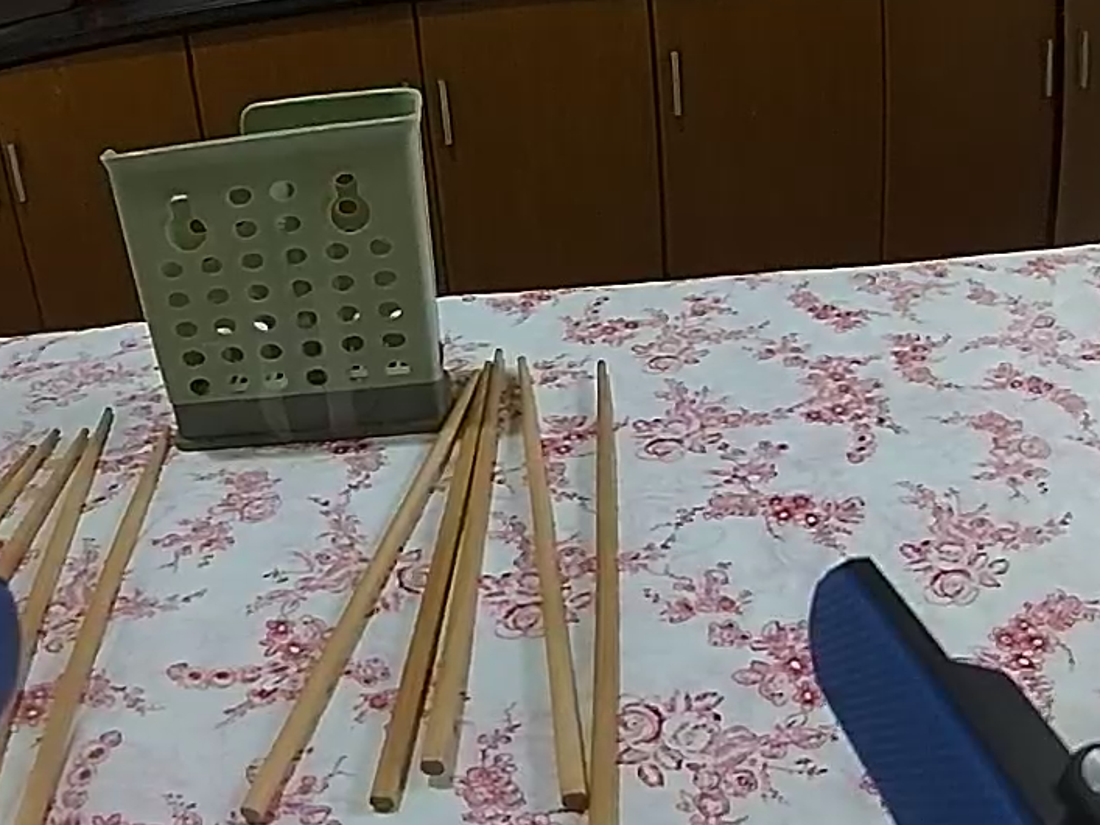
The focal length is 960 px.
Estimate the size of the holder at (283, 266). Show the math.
Real span ≈ 15.6 cm
Opposite edges: (258, 104), (296, 443)
Apparent span = sqrt((296 - 258)^2 + (443 - 104)^2) = 341 px
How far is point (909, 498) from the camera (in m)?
0.33
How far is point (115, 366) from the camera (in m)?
0.52
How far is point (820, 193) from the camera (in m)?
1.56
